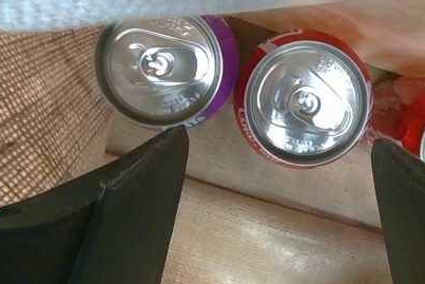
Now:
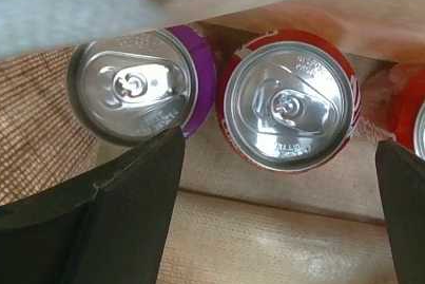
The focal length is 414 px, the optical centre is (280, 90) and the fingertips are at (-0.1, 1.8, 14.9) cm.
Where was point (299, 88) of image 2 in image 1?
[318, 87]
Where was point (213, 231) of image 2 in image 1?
[205, 218]
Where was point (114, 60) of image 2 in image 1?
[144, 38]
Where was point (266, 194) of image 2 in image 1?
[259, 188]
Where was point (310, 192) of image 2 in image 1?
[303, 191]
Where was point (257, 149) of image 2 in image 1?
[270, 140]
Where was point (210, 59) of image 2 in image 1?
[234, 49]
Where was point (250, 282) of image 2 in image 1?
[236, 271]
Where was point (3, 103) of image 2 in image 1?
[38, 67]
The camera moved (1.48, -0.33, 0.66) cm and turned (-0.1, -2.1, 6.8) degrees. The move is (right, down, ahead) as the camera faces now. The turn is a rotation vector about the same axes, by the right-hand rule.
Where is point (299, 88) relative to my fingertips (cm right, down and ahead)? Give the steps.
Same point in image 1: (318, 87)
Lens distortion: small
Without the rotation = (318, 87) rotated by (0.1, 2.1, -6.8) degrees = (333, 81)
Shift in x = 333 - 299 = 34 px
Pixels from centre = 333 - 280 = 53 px
Depth = (focal length * move right - pixels from centre * move ahead) / shift = (414 * 1.48 - 53 * 0.66) / 34 = (612.72 - 34.98) / 34 = 577.74 / 34 = 17.0 cm
Right of the camera = (x - centre x) * depth / focal length = (299 - 280) * 17.0 / 414 = 0.8 cm
Down from the camera = (y - centre y) * depth / focal length = (88 - 90) * 17.0 / 414 = -0.1 cm
From the fingertips = (right, down, depth) - fingertips = (0.8, -0.1, 17.0) - (-0.1, 1.8, 14.9) = (0.9, -1.9, 2.1) cm
Would the fingertips close on that exact spot? no
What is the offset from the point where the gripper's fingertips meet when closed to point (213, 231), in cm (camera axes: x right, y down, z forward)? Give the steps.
Same point in image 1: (205, 218)
Lens distortion: small
Without the rotation = (205, 218) rotated by (0.1, 2.1, -6.8) degrees = (236, 224)
Shift in x = 236 - 213 = 23 px
Pixels from centre = 236 - 280 = -44 px
Depth = (focal length * move right - pixels from centre * move ahead) / shift = (414 * 1.48 - (-44) * 0.66) / 23 = (612.72 - (-29.04)) / 23 = 641.76 / 23 = 27.9 cm
Right of the camera = (x - centre x) * depth / focal length = (213 - 280) * 27.9 / 414 = -4.5 cm
Down from the camera = (y - centre y) * depth / focal length = (231 - 90) * 27.9 / 414 = 9.5 cm
From the fingertips = (right, down, depth) - fingertips = (-4.5, 9.5, 27.9) - (-0.1, 1.8, 14.9) = (-4.4, 7.7, 13.0) cm
Would the fingertips close on that exact spot? no
